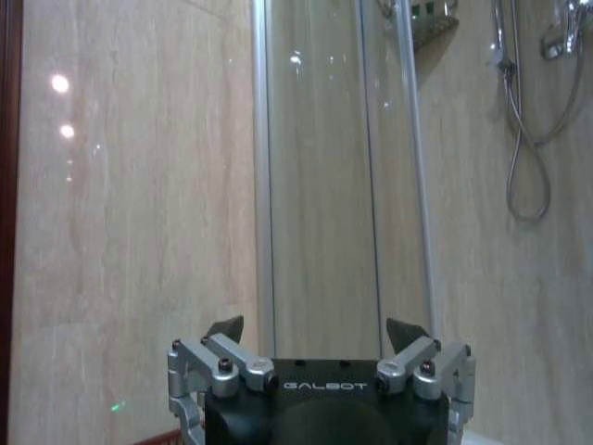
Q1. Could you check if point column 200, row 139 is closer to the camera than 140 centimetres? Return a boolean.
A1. true

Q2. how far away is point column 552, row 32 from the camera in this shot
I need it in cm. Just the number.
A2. 96.5

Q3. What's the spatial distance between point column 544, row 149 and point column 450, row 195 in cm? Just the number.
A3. 30.7

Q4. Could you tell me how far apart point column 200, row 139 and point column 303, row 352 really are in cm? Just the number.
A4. 44.4

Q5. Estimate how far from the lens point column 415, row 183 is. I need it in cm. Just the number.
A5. 50.1

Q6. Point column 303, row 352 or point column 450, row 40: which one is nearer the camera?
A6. point column 303, row 352

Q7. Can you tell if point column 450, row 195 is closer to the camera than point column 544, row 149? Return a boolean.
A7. false

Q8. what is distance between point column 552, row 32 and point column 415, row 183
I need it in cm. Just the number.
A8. 87.1

